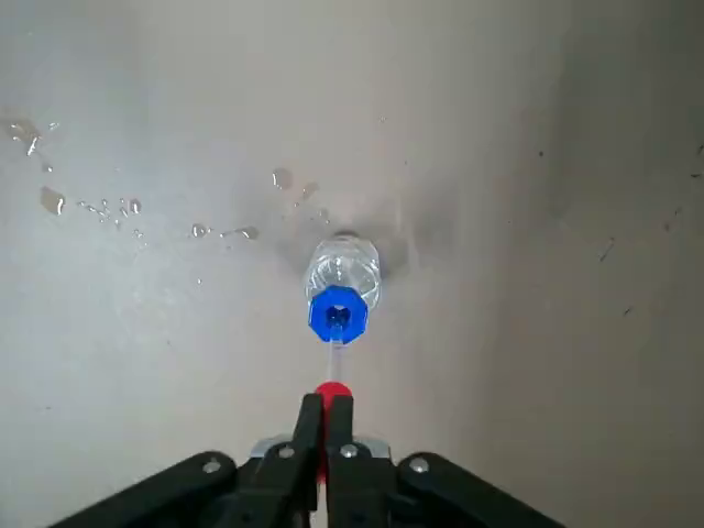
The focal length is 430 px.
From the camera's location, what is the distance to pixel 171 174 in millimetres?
340

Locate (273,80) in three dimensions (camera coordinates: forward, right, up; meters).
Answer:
(0.316, -0.060, 0.138)

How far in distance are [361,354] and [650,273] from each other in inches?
9.82

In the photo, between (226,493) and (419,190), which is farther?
(419,190)

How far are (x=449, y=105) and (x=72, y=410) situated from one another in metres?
0.443

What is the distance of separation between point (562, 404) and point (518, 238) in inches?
6.49

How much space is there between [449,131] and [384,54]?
0.240ft

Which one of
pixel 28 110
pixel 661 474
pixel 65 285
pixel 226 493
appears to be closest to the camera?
pixel 226 493

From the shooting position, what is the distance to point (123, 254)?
0.361 meters

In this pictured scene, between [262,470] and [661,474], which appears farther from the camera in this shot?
[661,474]

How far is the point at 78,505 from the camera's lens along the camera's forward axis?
0.445 m

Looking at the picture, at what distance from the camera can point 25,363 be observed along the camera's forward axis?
1.303 ft

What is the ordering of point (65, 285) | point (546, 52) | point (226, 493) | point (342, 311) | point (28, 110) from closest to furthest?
point (226, 493), point (342, 311), point (546, 52), point (28, 110), point (65, 285)

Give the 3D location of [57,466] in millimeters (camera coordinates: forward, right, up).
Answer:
(431, -302, -205)

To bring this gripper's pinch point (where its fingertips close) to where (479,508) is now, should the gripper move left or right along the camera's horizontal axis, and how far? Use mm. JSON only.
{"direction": "right", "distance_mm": 34}

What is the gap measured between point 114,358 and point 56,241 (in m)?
0.115

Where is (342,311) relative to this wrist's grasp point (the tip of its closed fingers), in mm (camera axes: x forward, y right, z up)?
(104, 2, 27)

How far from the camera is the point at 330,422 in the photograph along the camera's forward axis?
126 millimetres

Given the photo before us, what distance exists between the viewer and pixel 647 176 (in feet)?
1.062

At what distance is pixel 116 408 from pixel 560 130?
46.1cm

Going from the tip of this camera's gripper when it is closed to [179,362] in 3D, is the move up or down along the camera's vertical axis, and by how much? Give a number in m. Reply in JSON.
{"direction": "down", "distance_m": 0.034}

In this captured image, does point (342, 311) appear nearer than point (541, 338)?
Yes

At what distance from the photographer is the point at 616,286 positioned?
350 mm

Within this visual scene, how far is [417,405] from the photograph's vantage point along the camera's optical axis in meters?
0.392

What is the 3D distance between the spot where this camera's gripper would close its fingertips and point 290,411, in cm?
26.3

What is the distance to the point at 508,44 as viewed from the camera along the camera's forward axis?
0.301 meters

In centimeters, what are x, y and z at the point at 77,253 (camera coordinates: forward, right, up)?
(36.3, -23.7, 1.1)
